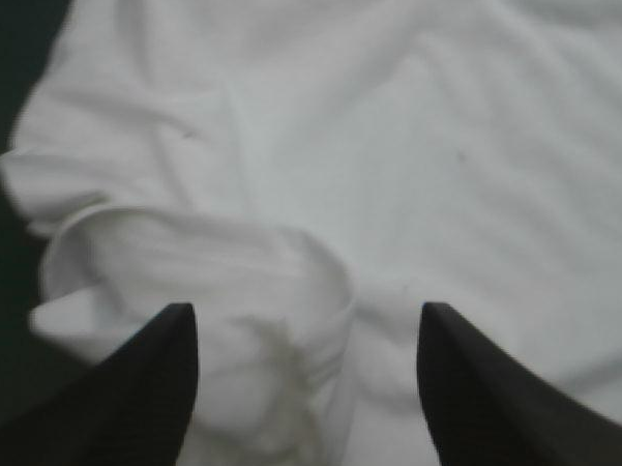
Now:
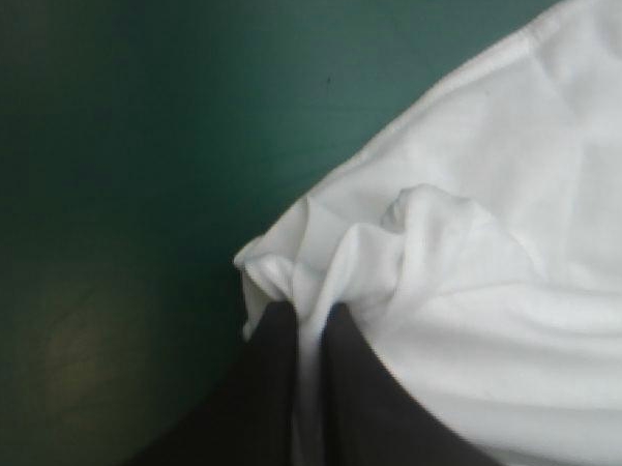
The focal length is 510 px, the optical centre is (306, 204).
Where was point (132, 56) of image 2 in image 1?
out of view
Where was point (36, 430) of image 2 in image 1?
out of view
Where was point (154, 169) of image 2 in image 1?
out of view
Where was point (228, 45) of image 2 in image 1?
out of view
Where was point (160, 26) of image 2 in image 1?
out of view
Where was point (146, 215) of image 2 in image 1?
out of view
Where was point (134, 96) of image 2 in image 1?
out of view
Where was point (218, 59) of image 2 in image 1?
out of view
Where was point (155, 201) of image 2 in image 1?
out of view
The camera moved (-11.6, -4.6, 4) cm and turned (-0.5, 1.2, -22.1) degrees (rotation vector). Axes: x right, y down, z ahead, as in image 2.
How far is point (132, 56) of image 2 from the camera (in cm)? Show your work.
Match in image 1: out of view, so can't triangulate
Depth ≈ 19.8 cm
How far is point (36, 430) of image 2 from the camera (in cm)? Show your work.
Match in image 1: out of view, so can't triangulate
Depth ≈ 18.8 cm
